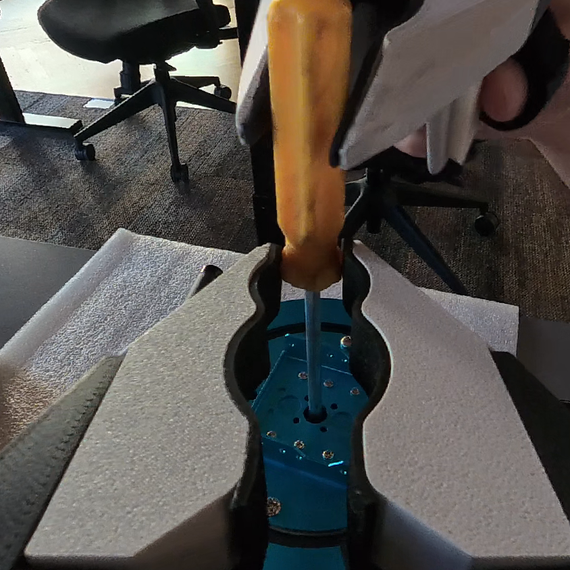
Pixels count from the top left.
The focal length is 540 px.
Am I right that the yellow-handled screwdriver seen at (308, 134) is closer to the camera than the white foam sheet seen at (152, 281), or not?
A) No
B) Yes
B
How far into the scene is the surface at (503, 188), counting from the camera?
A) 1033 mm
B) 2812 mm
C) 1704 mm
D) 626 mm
C
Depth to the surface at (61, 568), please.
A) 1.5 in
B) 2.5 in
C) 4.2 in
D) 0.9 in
B
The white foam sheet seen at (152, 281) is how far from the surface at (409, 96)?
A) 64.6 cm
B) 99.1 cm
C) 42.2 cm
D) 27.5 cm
D
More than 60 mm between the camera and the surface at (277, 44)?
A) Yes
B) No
A
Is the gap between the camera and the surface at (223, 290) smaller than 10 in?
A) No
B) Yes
B
